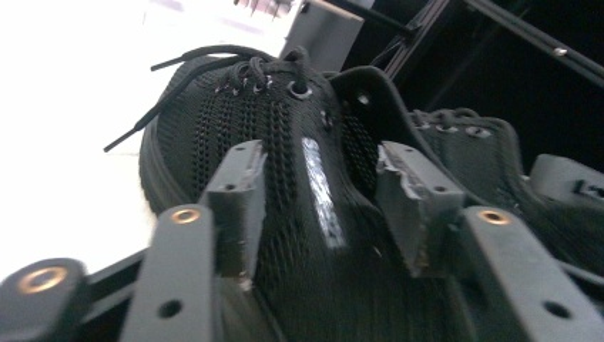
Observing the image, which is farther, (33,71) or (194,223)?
(33,71)

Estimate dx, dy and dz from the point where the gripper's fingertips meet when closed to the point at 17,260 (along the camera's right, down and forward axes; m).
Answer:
(-0.266, 0.074, 0.164)

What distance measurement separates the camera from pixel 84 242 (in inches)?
12.28

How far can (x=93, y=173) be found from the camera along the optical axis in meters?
0.373

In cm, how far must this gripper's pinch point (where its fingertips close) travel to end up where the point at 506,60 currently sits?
120.0

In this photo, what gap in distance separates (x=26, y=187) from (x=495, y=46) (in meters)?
1.264

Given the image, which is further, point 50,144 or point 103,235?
point 50,144

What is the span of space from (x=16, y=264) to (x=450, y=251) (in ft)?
1.173

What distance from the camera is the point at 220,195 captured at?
84 millimetres

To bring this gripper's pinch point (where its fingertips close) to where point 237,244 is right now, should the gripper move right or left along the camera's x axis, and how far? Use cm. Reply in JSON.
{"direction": "left", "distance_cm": 2.8}

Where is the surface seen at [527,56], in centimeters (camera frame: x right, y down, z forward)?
(74.3, -37.3, 99.8)

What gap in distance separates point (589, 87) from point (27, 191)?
52.73 inches

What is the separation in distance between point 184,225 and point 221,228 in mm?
15

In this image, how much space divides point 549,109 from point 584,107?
0.275 feet

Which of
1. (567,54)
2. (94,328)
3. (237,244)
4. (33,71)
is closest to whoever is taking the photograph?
(94,328)

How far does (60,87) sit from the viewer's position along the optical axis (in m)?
0.456

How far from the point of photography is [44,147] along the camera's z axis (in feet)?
1.212

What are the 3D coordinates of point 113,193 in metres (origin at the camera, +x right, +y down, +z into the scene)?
(-0.224, 0.027, 0.366)

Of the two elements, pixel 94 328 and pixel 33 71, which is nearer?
pixel 94 328

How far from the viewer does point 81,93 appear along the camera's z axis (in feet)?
1.535

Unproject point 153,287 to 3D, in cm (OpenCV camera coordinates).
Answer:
(-2.6, 2.1, 5.5)

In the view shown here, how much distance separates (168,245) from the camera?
0.065m

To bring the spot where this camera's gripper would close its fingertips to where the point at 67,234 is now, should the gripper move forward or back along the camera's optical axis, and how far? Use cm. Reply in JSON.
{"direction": "forward", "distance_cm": 19.8}

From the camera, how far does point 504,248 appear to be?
0.209ft

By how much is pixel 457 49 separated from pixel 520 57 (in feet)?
0.641

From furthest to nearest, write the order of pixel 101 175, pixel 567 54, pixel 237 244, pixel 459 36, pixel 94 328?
1. pixel 459 36
2. pixel 567 54
3. pixel 101 175
4. pixel 237 244
5. pixel 94 328

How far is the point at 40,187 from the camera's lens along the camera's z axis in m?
0.331
